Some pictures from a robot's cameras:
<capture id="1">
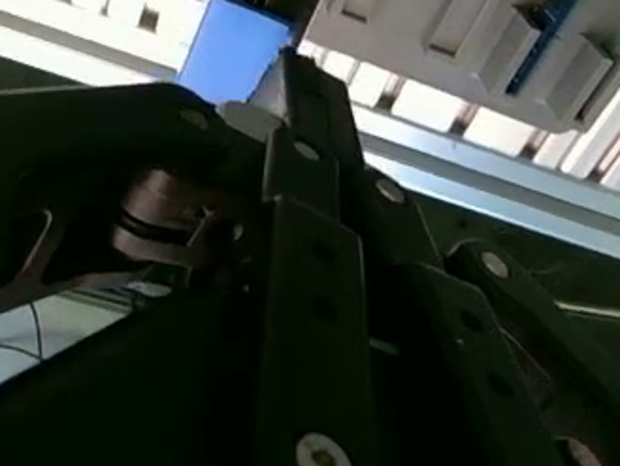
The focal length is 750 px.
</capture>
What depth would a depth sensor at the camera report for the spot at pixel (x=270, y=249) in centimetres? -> about 9.0 centimeters
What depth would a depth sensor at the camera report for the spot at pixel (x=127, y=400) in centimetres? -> about 7.0 centimeters
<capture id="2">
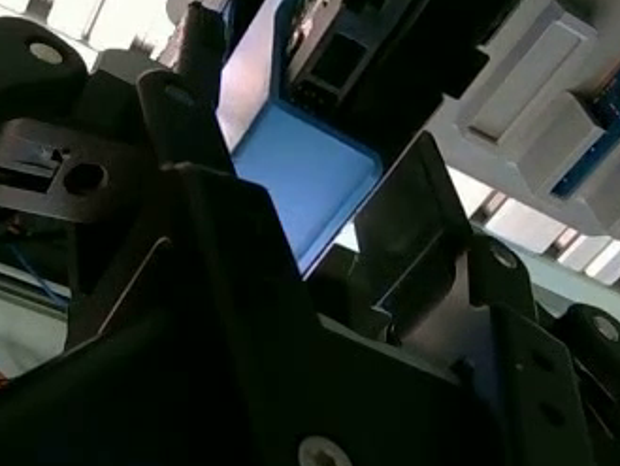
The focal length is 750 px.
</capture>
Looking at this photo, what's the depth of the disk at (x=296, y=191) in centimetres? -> about 12.7 centimeters
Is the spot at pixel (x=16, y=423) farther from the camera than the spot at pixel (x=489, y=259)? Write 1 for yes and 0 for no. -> 0
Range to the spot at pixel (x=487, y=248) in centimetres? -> about 12.5 centimeters
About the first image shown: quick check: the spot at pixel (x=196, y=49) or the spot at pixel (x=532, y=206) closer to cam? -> the spot at pixel (x=196, y=49)
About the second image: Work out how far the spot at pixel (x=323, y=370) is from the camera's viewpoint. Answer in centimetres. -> about 7.6 centimeters
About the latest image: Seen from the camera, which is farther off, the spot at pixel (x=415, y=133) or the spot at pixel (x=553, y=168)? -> the spot at pixel (x=553, y=168)
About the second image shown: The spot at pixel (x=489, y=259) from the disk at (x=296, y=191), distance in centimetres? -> about 3.3 centimeters
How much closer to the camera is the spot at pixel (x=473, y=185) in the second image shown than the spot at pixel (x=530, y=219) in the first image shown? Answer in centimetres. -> 9.4 centimeters
